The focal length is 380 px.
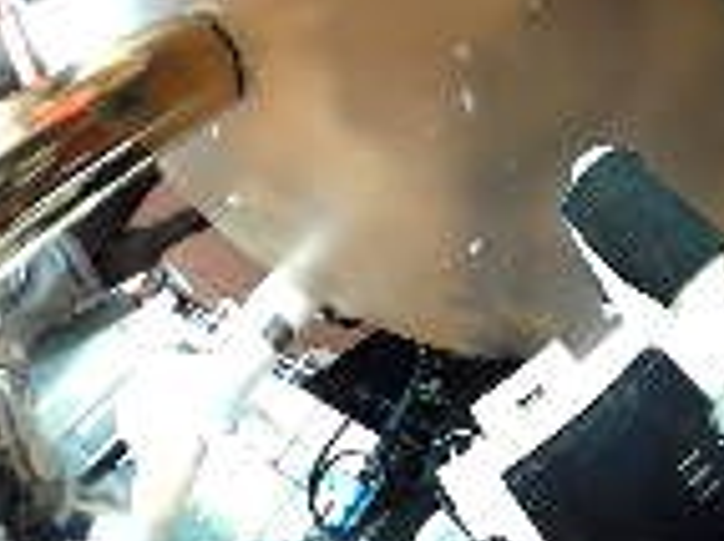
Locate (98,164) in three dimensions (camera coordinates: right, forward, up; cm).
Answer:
(-17.5, 21.5, 6.0)

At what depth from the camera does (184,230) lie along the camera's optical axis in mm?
1381

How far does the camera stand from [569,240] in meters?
0.248

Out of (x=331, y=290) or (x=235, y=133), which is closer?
(x=235, y=133)

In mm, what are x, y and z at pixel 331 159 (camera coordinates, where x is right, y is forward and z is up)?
(-25, 311, 92)

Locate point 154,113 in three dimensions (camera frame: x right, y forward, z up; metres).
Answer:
(-0.149, 0.233, 0.103)

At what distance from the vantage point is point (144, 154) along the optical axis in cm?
24.6

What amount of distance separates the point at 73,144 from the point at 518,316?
37.4 centimetres

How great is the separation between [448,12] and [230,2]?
0.177 meters

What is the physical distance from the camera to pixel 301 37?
228 millimetres

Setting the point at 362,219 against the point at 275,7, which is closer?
the point at 275,7

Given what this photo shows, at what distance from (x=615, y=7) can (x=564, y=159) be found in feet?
0.304

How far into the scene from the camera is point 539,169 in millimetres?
218

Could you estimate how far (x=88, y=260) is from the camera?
3.660 feet

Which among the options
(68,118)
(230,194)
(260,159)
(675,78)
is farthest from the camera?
(230,194)

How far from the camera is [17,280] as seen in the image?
3.200ft

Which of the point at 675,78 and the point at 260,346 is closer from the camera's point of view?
the point at 675,78

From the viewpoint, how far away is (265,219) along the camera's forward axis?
0.465m

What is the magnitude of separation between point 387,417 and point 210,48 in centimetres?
53.2

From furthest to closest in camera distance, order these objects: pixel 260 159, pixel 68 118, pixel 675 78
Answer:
pixel 260 159
pixel 68 118
pixel 675 78

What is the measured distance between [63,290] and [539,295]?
1347 millimetres

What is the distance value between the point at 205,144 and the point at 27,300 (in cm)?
110.1

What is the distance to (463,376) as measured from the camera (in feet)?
1.799
